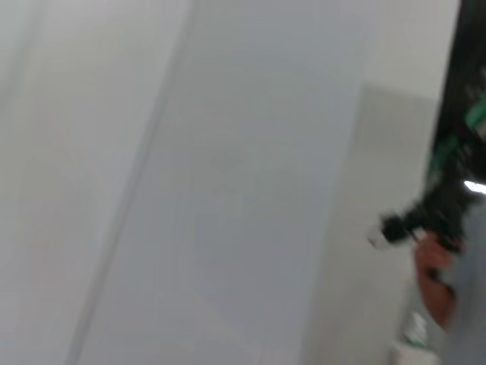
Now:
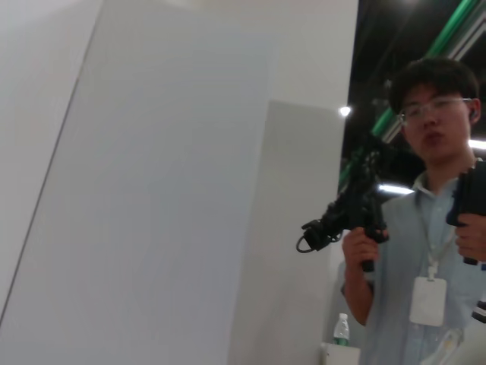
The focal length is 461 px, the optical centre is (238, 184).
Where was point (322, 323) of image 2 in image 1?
[395, 322]
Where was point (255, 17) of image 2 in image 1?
out of view
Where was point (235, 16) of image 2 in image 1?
out of view
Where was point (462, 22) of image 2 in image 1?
out of view
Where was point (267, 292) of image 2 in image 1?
[340, 283]
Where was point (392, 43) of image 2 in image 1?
out of view
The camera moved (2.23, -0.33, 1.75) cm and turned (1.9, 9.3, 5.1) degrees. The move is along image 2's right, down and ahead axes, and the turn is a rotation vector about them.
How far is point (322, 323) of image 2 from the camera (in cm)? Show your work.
In image 1: (395, 322)
Lens distortion: small
With the camera's turn undone = (395, 322) rotated by (-1.9, -9.3, -5.1) degrees = (328, 322)
Parallax in x = 328 - 322 = 6 px, too small to triangulate
Depth: about 183.3 cm
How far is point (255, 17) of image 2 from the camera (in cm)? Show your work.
In image 1: out of view, so can't triangulate
Depth: about 213.3 cm
